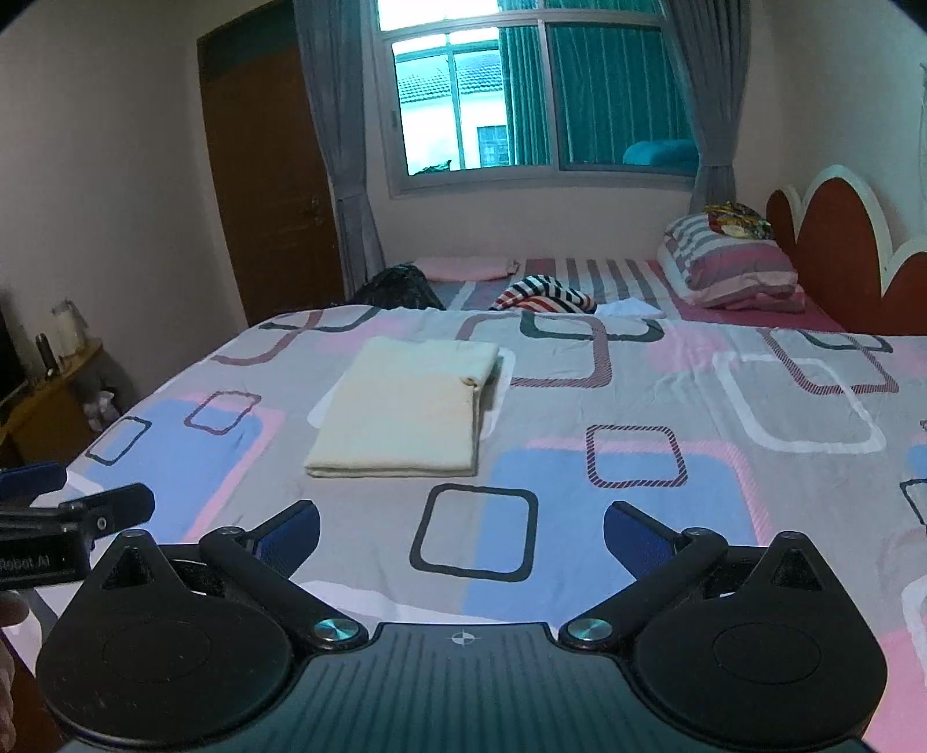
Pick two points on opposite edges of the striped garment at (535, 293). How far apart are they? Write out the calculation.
Real size ≈ 26.1 cm
Endpoints: (503, 292), (588, 295)
Size in the image = √((588 − 503)² + (295 − 292)²) = 85 px
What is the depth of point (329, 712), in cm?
3.9
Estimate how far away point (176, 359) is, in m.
2.19
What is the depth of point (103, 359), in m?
1.68
